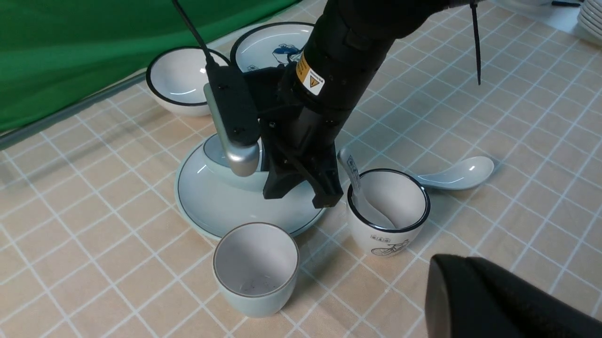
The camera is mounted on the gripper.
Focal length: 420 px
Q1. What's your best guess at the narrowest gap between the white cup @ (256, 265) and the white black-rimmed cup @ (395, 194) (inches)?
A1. 2.3 in

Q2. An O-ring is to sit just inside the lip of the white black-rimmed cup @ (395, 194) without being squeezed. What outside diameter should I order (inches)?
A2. 2.8 in

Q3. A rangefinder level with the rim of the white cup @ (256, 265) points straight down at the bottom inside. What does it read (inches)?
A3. 2.7 in

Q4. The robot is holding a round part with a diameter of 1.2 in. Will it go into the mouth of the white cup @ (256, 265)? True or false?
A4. true

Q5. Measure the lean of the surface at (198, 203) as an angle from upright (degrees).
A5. 75°

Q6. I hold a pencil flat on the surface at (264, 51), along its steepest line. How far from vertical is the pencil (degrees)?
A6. 81°

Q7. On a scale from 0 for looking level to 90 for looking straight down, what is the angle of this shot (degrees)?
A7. 48°

